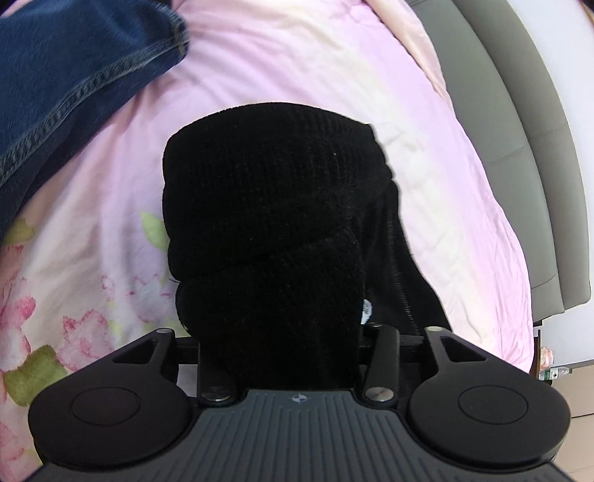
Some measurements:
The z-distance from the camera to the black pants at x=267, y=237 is 7.3 cm.
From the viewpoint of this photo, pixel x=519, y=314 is 70.7 cm away.
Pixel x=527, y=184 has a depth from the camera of 77.7 cm.
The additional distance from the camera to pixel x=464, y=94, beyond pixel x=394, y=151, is 38.3 cm.
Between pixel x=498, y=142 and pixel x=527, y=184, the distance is 21.2 cm.
